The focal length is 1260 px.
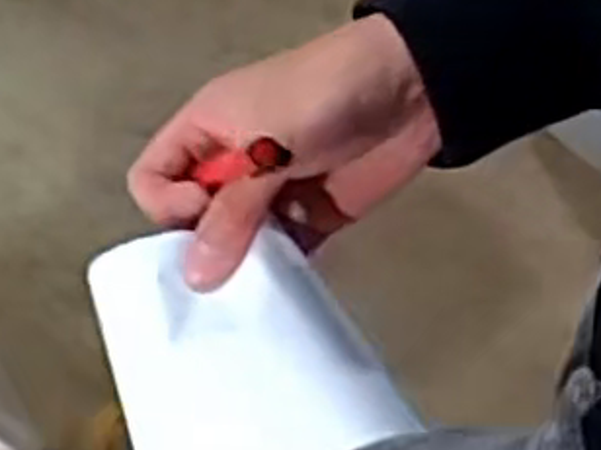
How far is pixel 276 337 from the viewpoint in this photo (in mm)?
399

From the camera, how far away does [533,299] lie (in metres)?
1.428

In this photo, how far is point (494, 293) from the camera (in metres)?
1.431

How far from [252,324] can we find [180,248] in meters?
0.048

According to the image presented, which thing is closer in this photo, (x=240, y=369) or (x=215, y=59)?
(x=240, y=369)

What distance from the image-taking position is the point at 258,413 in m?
0.394

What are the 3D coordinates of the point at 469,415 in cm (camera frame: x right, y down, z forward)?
(18.9, 21.5, 142.5)

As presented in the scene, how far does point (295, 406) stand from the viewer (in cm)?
39.2

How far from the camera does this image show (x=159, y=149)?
17.43 inches

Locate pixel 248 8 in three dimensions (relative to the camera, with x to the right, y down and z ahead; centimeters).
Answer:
(-6.5, -26.4, 157.0)

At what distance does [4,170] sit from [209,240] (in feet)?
3.586

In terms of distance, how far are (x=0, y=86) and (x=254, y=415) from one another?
118.5 centimetres

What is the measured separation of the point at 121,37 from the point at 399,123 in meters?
1.168

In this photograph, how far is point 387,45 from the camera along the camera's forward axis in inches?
16.28

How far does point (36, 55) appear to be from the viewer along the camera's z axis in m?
1.527

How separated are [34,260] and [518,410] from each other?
1.867 feet

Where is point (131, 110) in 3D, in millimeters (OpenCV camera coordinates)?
(-204, -138, 1529)

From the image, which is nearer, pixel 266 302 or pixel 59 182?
pixel 266 302

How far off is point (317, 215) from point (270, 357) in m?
0.071

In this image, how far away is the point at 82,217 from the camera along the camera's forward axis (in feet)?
4.809
